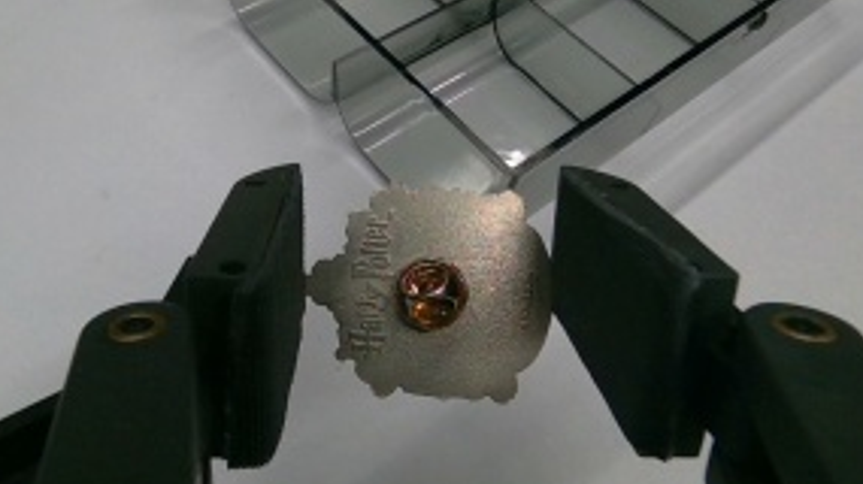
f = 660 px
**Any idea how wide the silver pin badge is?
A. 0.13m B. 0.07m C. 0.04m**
C

